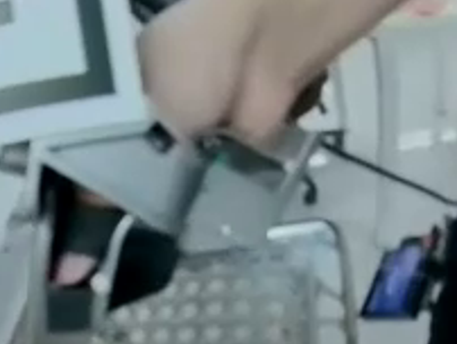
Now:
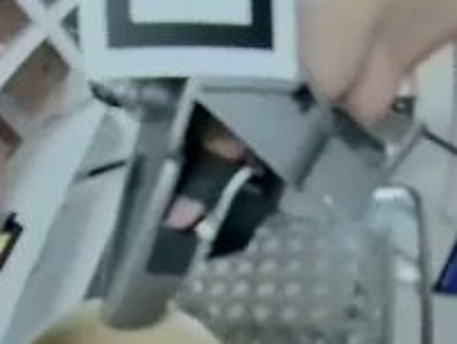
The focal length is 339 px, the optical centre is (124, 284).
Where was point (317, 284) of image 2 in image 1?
[239, 325]
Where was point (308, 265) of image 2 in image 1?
[229, 307]
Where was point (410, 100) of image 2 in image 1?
[340, 133]
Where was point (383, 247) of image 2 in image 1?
[305, 284]
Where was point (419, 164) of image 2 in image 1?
[346, 189]
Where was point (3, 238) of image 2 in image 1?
out of view
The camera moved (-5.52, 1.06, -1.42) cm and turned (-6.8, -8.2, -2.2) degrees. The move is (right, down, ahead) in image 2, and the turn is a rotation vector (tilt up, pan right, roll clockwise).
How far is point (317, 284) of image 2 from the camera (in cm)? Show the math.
In image 1: (239, 325)
Lens distortion: too large to triangulate
Depth by eye ≈ 45.7 cm
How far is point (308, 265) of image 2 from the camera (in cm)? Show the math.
In image 1: (229, 307)
Lens distortion: too large to triangulate
Depth by eye ≈ 47.8 cm
